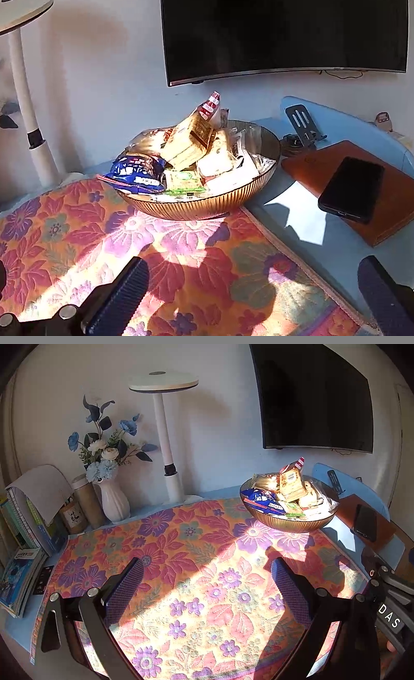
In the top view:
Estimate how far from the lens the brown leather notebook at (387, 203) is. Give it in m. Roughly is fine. Approximately 0.31 m.
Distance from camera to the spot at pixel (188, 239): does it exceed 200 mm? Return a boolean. true
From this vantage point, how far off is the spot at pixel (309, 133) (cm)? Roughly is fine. Estimated at 50 cm.
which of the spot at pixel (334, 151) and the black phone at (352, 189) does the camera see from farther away It's the spot at pixel (334, 151).
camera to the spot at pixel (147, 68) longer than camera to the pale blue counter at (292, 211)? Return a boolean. true
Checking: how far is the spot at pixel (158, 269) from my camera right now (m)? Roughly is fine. 0.29 m.
